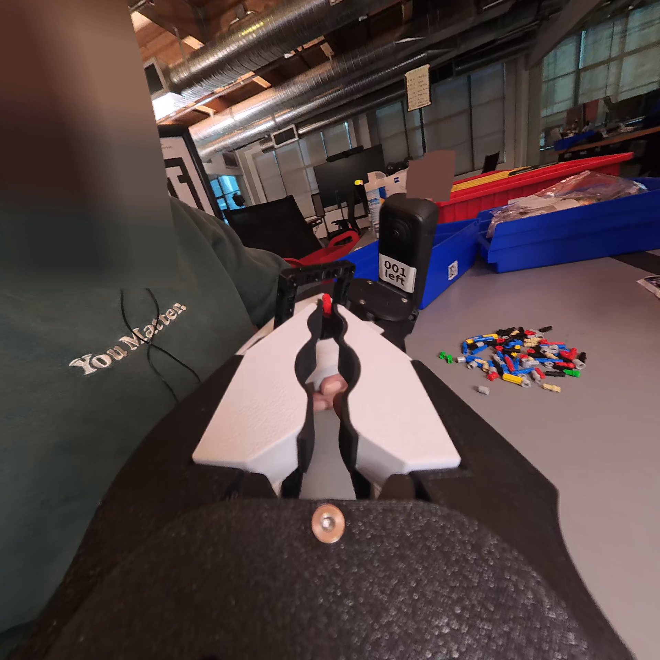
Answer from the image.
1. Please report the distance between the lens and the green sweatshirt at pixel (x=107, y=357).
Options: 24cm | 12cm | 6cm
24cm
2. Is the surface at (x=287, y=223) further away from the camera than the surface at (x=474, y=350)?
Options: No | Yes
Yes
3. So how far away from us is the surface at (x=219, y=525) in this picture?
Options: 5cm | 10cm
5cm
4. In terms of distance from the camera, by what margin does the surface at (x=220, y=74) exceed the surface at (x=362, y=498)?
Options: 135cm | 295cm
295cm
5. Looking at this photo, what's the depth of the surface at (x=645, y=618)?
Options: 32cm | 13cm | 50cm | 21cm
13cm
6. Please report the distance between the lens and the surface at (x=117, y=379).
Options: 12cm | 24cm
24cm
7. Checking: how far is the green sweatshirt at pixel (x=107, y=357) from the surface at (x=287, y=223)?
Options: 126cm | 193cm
126cm
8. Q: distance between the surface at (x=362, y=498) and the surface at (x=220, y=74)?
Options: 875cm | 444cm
444cm
